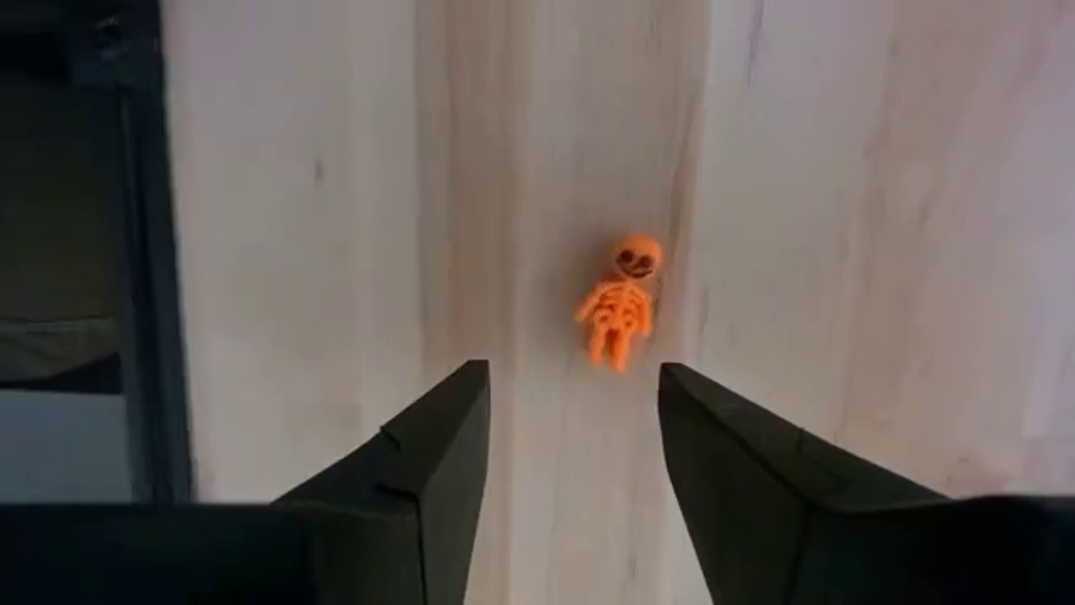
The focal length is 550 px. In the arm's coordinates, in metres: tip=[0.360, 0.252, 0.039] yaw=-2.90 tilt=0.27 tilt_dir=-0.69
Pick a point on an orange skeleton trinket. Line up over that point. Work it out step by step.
Orange skeleton trinket: at (620, 305)
Going straight down, the gripper lands at: (595, 355)
Gap right in the picture ≈ 0.006 m
Gap up in the picture ≈ 0.013 m
Picture right, in the arm's axes = (cos(yaw), sin(yaw)) = (cos(-2.90), sin(-2.90)) = (-0.971, -0.239)
Picture up, in the arm's axes = (-sin(yaw), cos(yaw)) = (0.239, -0.971)
Move = gap right × picture right + gap up × picture up = 0.006 × (-0.971, -0.239) + 0.013 × (0.239, -0.971) = (-0.003, -0.014) m
Target = tip + move = (0.360, 0.252) + (-0.003, -0.014) = (0.357, 0.238) m
Distance to move = √((-0.003)² + (-0.014)²) = 0.014 m
Lined up before moving (within 0.02 m)? 0.014 < 0.02, so yes
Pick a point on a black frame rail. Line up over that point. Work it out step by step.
Black frame rail: at (143, 254)
Going straight down, the gripper lands at: (595, 355)
Gap right in the picture ≈ -0.124 m
Gap up in the picture ≈ 0.025 m
Picture right, in the arm's axes = (cos(yaw), sin(yaw)) = (cos(-2.90), sin(-2.90)) = (-0.971, -0.239)
Picture up, in the arm's axes = (-sin(yaw), cos(yaw)) = (0.239, -0.971)
Move = gap right × picture right + gap up × picture up = -0.124 × (-0.971, -0.239) + 0.025 × (0.239, -0.971) = (0.126, 0.005) m
Target = tip + move = (0.360, 0.252) + (0.126, 0.005) = (0.486, 0.257) m
Distance to move = √(0.126² + 0.005²) = 0.126 m
Lined up before moving (within 0.02 m)? 0.126 ≥ 0.02, so no
